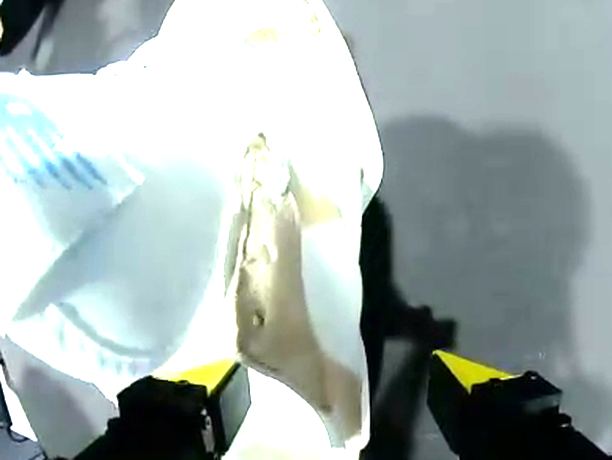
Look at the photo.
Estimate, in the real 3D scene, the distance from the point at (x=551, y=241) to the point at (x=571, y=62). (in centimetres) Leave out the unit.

12.4

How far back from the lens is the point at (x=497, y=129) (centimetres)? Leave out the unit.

15.8

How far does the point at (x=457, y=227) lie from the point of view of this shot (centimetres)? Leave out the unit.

16.3

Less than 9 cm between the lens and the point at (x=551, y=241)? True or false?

False.

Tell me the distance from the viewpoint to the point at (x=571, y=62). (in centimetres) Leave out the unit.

14.6

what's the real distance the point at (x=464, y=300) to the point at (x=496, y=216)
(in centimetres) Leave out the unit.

4.9

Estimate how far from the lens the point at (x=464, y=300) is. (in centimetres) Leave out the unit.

16.2

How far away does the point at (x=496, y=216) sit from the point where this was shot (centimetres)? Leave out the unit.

15.9

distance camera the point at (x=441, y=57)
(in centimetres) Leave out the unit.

16.3

